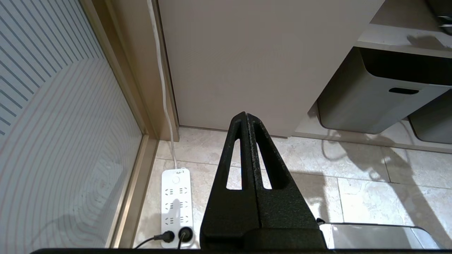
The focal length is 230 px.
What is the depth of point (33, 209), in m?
0.292
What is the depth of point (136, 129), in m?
0.637
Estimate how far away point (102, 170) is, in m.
0.469
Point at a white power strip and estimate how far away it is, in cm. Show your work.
Location: (176, 182)
Endpoints: (161, 208), (192, 208)
Size in the image = 192 − 161 = 31 px
Physical size ≈ 9.3 cm
Distance = focal length × physical size ÷ size in the image = 230 × 9.3 ÷ 31 = 69.0 cm
